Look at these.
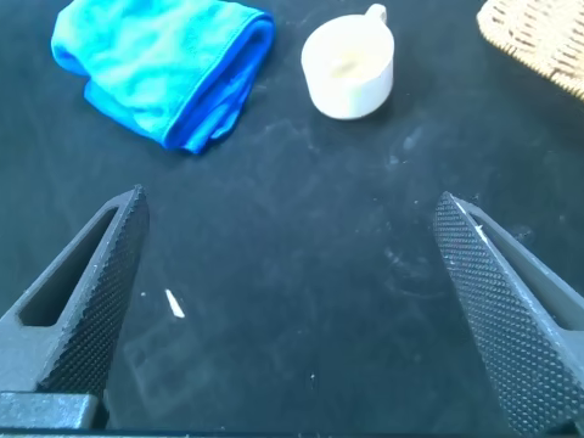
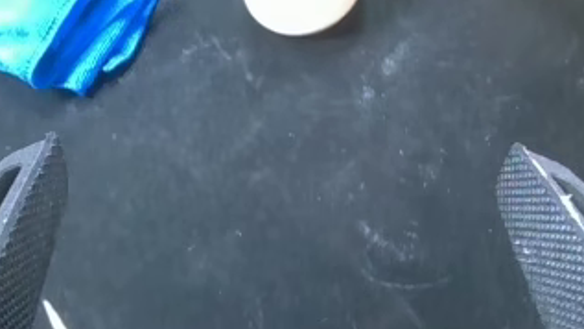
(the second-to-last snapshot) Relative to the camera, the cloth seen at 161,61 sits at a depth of 11.0 inches.
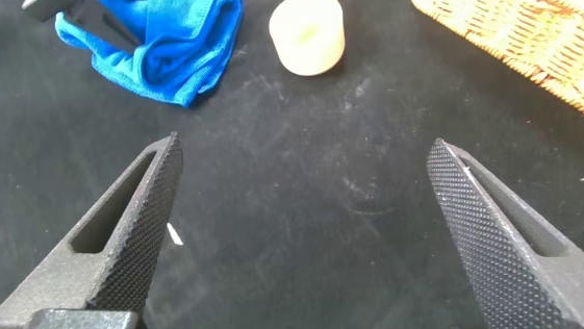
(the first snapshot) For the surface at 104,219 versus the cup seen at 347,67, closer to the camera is the surface at 104,219.
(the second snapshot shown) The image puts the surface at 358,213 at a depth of 9.5 inches.
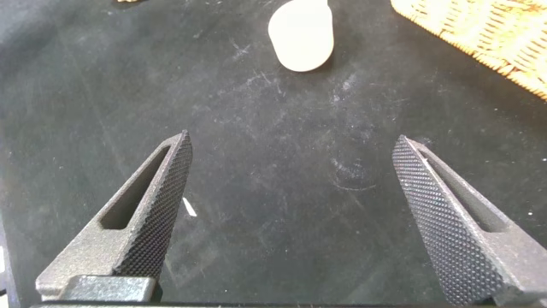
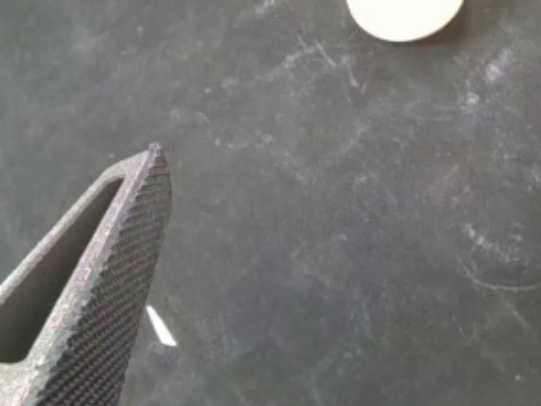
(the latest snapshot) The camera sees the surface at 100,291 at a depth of 3.9 inches.
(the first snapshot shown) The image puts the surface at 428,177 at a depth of 9.6 inches.
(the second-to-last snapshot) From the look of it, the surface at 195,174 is 10.3 inches from the camera.
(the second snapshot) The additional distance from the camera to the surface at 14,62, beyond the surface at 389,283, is 1.8 inches.
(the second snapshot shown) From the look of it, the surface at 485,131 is 9.7 inches from the camera.
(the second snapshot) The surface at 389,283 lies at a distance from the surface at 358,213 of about 1.2 inches.
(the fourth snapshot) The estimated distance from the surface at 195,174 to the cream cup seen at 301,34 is 6.2 inches.
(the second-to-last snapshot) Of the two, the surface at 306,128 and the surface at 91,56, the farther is the surface at 91,56.
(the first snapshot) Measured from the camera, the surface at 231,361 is 8.9 inches away.
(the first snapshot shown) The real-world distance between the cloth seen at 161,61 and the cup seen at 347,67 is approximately 5.2 inches.
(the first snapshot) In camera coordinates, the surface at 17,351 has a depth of 2.8 inches.
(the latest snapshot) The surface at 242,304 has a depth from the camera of 10.2 inches.
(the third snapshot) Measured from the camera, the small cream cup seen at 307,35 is 9.8 inches away.
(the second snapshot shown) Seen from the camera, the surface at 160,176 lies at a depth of 10.4 inches.
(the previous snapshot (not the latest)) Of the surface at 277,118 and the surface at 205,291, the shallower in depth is the surface at 205,291.
